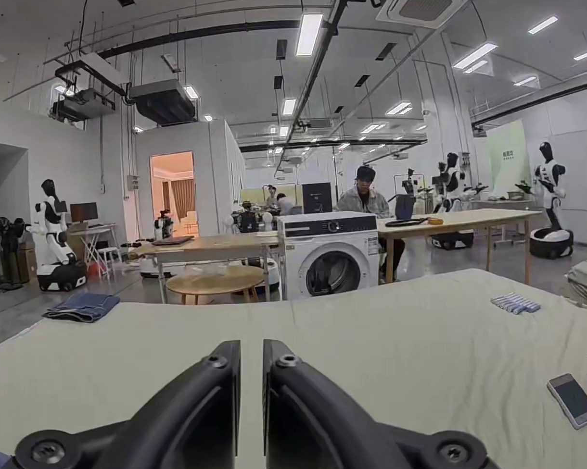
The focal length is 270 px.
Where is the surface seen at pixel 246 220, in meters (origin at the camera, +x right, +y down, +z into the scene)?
(-0.516, -0.156, 2.993)

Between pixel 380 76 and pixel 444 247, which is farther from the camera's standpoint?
pixel 380 76

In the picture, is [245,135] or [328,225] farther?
[245,135]

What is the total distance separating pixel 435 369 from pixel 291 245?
1148 mm

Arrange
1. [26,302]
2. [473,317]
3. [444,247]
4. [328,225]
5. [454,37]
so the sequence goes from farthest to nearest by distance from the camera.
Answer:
[454,37] > [444,247] > [26,302] > [328,225] > [473,317]

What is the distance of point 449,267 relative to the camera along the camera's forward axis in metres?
3.30

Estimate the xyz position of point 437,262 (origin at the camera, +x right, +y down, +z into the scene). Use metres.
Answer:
(2.056, 0.408, 3.610)

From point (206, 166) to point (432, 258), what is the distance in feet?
17.19

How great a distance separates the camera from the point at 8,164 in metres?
2.98

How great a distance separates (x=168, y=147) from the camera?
238.10 inches

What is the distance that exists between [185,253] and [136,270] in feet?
10.92

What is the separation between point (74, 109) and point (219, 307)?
6.00 meters

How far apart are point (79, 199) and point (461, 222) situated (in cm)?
633.3

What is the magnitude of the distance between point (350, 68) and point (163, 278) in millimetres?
9105

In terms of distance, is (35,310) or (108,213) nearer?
(35,310)

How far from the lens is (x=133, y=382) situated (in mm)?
520

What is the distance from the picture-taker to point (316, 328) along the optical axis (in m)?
0.86

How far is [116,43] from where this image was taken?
4.42 metres

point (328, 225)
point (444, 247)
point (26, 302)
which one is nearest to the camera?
point (328, 225)

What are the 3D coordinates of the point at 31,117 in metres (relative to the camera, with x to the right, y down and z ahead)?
(-4.658, -2.136, 3.060)

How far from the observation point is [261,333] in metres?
0.83

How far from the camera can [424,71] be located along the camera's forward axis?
6011 millimetres

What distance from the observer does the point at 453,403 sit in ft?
1.43
